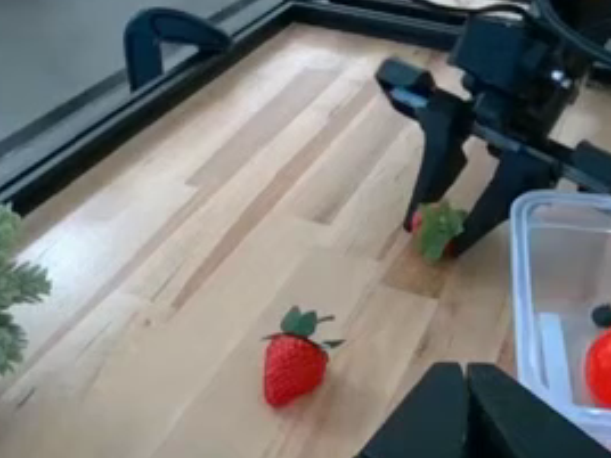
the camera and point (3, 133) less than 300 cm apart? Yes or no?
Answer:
yes
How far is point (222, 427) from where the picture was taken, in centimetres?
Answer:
36.1 cm
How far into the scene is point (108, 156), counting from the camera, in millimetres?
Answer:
573 mm
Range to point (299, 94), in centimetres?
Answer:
66.3 cm
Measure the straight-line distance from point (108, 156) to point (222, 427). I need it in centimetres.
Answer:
27.8 cm
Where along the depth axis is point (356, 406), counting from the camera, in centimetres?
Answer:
36.8 cm
